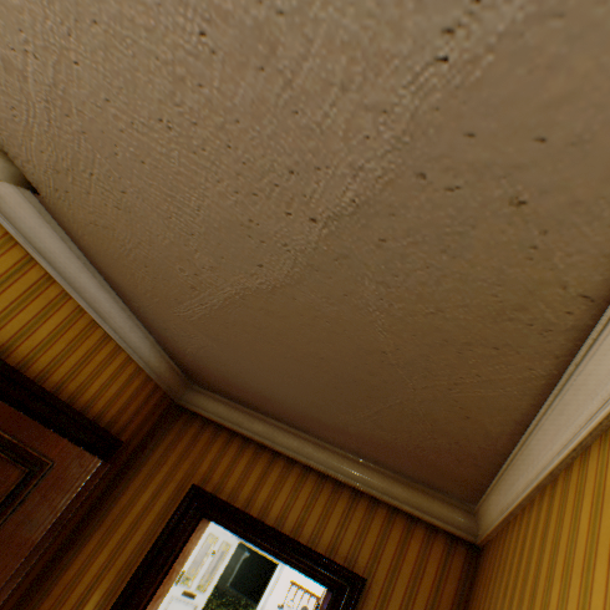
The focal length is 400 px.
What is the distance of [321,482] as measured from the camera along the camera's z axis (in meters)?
3.32

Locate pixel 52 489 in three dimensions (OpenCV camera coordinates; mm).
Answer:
(-1178, 878, 1919)

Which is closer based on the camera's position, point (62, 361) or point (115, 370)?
point (62, 361)

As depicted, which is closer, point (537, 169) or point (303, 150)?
point (537, 169)

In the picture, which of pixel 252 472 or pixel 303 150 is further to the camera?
pixel 252 472

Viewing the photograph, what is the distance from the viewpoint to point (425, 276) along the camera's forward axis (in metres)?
1.33

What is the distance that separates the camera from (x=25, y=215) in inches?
97.5

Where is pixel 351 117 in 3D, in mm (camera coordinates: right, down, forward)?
(125, -477, 1060)

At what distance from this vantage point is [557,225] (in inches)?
38.2

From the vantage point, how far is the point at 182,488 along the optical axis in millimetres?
3533

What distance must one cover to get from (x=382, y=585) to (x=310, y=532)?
2.20ft

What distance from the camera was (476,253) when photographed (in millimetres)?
1156

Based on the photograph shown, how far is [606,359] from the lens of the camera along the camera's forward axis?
1074 millimetres

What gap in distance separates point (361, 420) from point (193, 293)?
1.33m

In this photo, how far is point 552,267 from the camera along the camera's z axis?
3.46ft

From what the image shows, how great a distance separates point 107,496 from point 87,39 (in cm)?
354

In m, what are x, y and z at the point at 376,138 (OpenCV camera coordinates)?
(0.19, -0.43, 1.06)

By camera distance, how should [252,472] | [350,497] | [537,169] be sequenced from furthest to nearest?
[252,472], [350,497], [537,169]

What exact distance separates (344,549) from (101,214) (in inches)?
111

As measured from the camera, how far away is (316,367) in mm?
2309

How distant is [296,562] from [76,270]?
8.65ft

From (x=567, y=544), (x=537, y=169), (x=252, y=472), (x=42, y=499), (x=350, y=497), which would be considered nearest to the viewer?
(x=537, y=169)

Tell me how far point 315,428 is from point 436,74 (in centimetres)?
280
